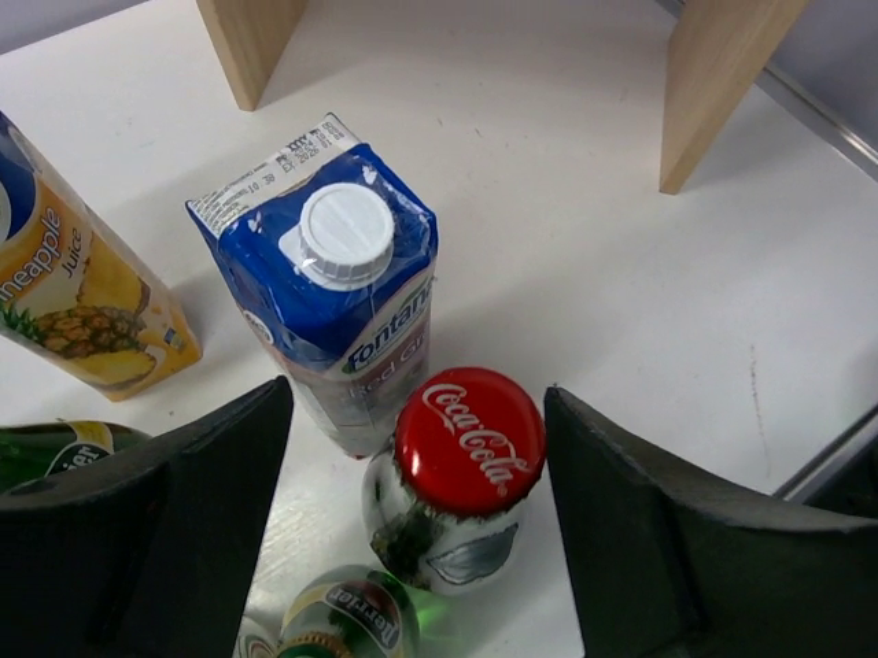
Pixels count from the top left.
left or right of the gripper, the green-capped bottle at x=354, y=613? left
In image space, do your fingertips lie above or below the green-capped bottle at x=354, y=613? above
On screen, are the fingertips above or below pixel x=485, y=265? below
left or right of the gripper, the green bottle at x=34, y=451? left
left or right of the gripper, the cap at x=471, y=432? right
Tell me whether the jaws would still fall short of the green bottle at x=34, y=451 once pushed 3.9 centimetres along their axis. no
